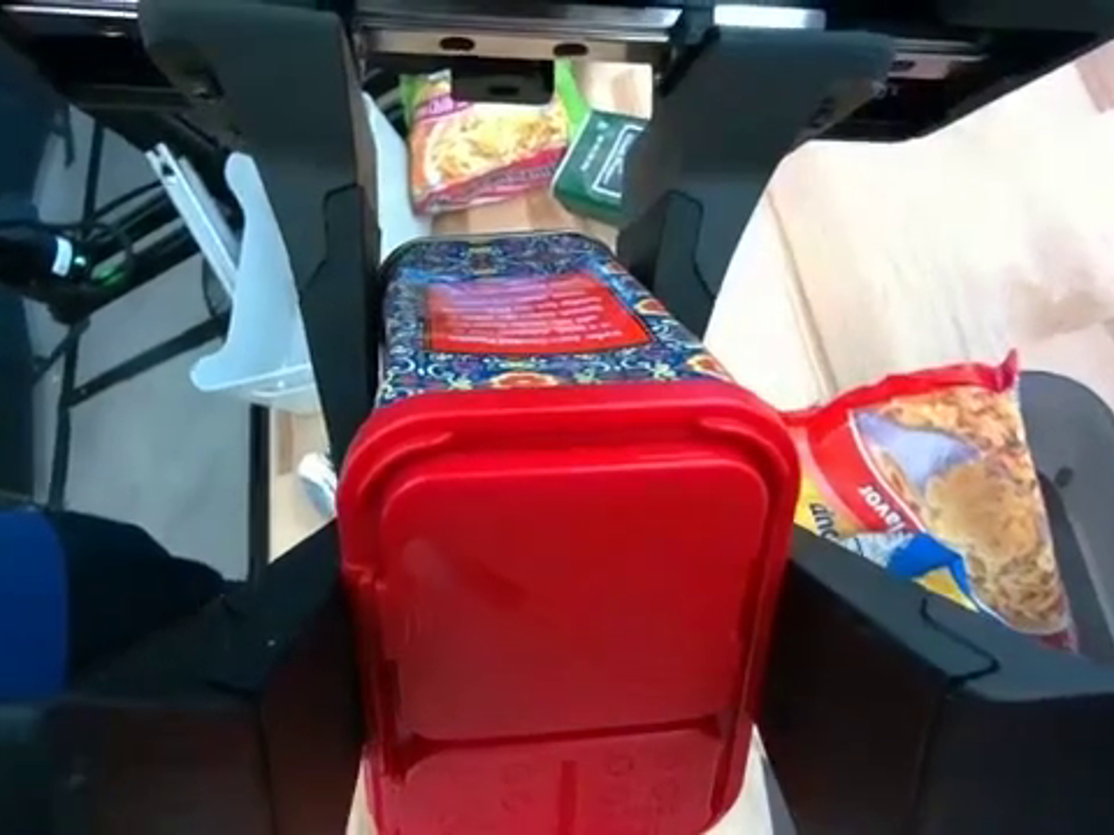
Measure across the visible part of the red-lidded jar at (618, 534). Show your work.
Real size ≈ 4.5 cm
Opposite edges: (342, 534), (787, 534)
Apparent size = 787 − 342 = 445 px
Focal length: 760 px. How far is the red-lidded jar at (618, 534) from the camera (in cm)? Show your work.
Depth = focal length × real size / apparent size = 760 × 4.5 / 445 = 7.7 cm
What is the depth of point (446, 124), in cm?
47.9
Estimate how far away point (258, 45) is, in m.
0.105
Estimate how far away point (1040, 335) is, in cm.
32.7
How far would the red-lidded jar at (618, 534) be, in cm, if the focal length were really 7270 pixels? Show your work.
Depth = focal length × real size / apparent size = 7270 × 4.5 / 445 = 73.5 cm
